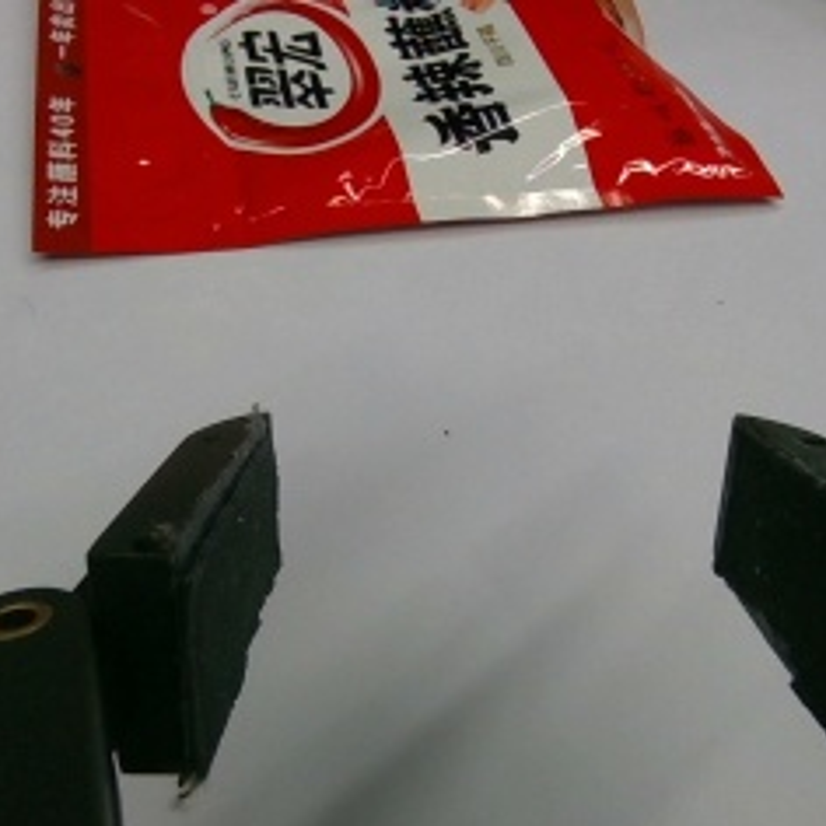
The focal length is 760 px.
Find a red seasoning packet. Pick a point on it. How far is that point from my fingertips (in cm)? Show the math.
Where the fingertips would meet: at (499, 470), depth ≈ 11.4 cm
Red seasoning packet: at (257, 120), depth ≈ 23.6 cm
Ahead = object depth - fingertip depth = 23.6 - 11.4 = 12.2 cm
Right of the fingertips ≈ -6.5 cm
Down from the fingertips ≈ -10.1 cm
Total distance = √(ahead² + right² + down²) = √(12.2² + (-6.5)² + (-10.1)²) = 17.1 cm
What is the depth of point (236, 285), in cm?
19.7
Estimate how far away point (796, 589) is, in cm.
8.5
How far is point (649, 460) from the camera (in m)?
0.182
